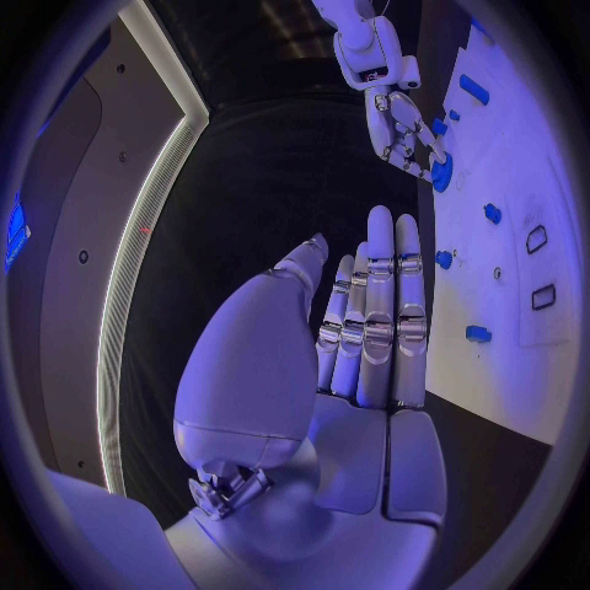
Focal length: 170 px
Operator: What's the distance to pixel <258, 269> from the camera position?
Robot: 25.7 inches
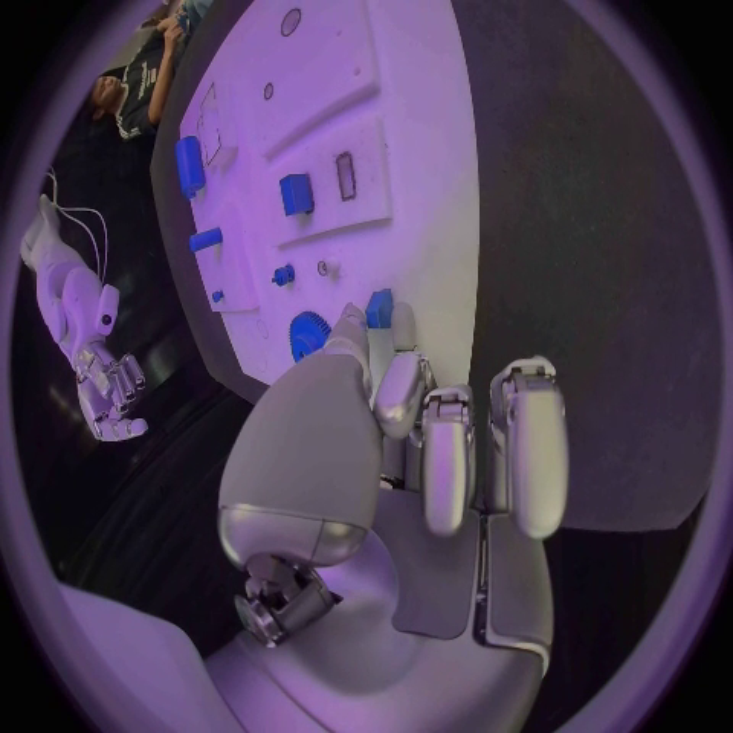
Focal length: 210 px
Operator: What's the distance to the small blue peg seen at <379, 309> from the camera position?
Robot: 5.2 inches
